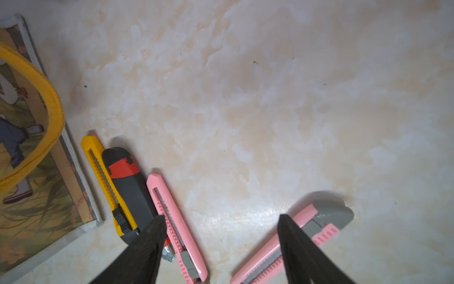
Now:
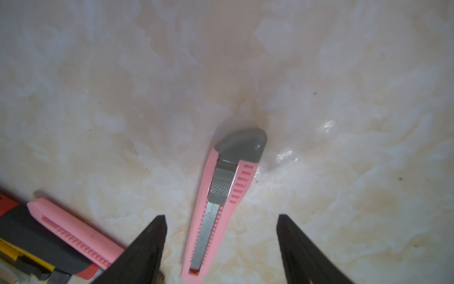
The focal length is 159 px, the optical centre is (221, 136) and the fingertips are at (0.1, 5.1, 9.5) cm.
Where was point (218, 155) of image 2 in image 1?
[316, 212]
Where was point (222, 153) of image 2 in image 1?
[320, 213]
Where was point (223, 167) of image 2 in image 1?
[316, 222]
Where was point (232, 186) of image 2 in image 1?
[315, 237]
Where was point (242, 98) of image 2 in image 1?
[342, 183]
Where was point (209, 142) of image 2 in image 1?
[304, 197]
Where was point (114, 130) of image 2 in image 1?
[241, 159]
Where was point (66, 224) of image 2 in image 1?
[167, 201]
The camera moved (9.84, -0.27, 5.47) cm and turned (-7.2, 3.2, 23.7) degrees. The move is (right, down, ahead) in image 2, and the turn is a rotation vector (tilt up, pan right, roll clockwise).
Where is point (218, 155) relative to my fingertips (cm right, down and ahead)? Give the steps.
In image 1: (316, 212)
Lens distortion: small
With the camera's turn undone = (316, 212) rotated by (7.2, -3.2, -23.7) degrees = (318, 148)
Shift in x = 318 - 218 = 100 px
Pixels from centre = 318 - 221 = 97 px
Depth = (focal length · move right - pixels from centre · move ahead) / shift = (159 · 9.84 - 97 · 5.47) / 100 = (1564.56 - 530.59) / 100 = 1033.97 / 100 = 10.3 cm
Right of the camera = (x - centre x) · depth / focal length = (218 - 221) · 10.3 / 159 = -0.2 cm
Down from the camera = (y - centre y) · depth / focal length = (155 - 136) · 10.3 / 159 = 1.2 cm
From the fingertips = (right, down, depth) - fingertips = (-0.2, 1.2, 10.3) - (0.1, 5.1, 9.5) = (-0.3, -3.9, 0.8) cm
If I closed now, would that point be between the fingertips? no
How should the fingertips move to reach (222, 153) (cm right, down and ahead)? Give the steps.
In image 1: (320, 213)
Lens distortion: small
With the camera's turn undone = (320, 213) rotated by (7.2, -3.2, -23.7) degrees = (322, 148)
Shift in x = 322 - 222 = 100 px
Pixels from centre = 322 - 221 = 101 px
Depth = (focal length · move right - pixels from centre · move ahead) / shift = (159 · 9.84 - 101 · 5.47) / 100 = (1564.56 - 552.47) / 100 = 1012.09 / 100 = 10.1 cm
Right of the camera = (x - centre x) · depth / focal length = (222 - 221) · 10.1 / 159 = 0.1 cm
Down from the camera = (y - centre y) · depth / focal length = (153 - 136) · 10.1 / 159 = 1.1 cm
From the fingertips = (right, down, depth) - fingertips = (0.1, 1.1, 10.1) - (0.1, 5.1, 9.5) = (0.0, -4.0, 0.6) cm
If I closed now, would that point be between the fingertips? no
